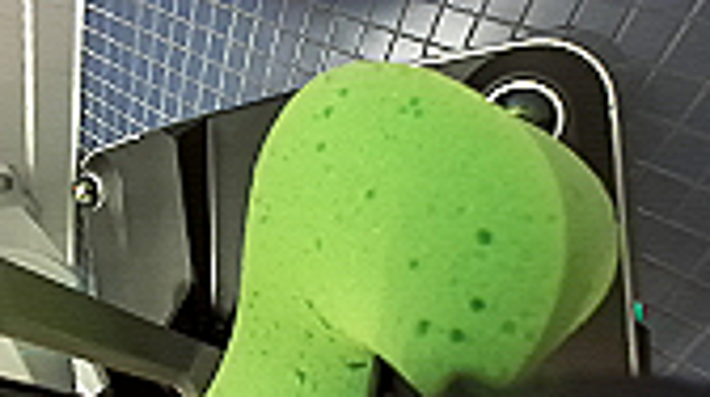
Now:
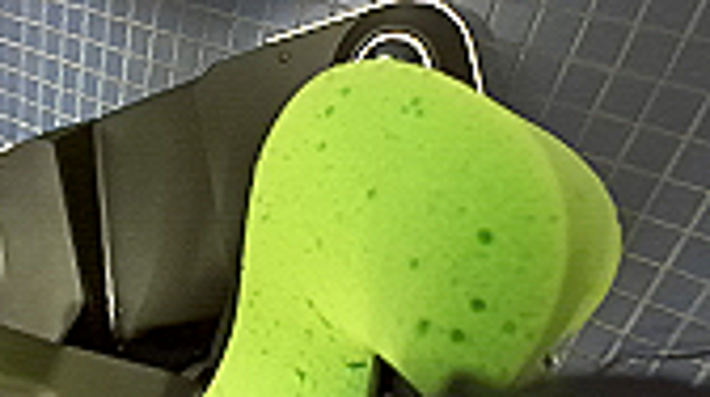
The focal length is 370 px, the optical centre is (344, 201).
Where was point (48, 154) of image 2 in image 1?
[171, 149]
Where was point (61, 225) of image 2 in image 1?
[177, 213]
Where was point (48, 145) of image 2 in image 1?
[171, 141]
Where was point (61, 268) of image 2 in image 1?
[174, 249]
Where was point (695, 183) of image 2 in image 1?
out of view
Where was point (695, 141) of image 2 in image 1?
out of view
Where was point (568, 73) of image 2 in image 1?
[705, 100]
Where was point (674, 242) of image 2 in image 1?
out of view
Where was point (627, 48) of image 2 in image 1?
out of view
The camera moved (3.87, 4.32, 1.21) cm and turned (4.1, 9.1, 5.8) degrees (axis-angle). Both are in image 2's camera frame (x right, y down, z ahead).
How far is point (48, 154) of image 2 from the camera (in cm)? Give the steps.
In image 1: (171, 149)
Lens distortion: small
Corrected for the turn = (171, 149) rotated by (-4.1, -9.1, -5.8) degrees = (91, 195)
Parallax in x = 91 - 48 = 43 px
Pixels from centre = 91 - 344 = -253 px
Depth = (focal length * move right - pixels from centre * move ahead) / parallax = (370 * 3.87 - (-253) * 1.21) / 43 = (1431.9 - (-306.13)) / 43 = 1738.03 / 43 = 40.4 cm
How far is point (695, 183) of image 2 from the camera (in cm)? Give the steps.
In image 1: out of view, so can't triangulate
Depth ≈ 44.0 cm
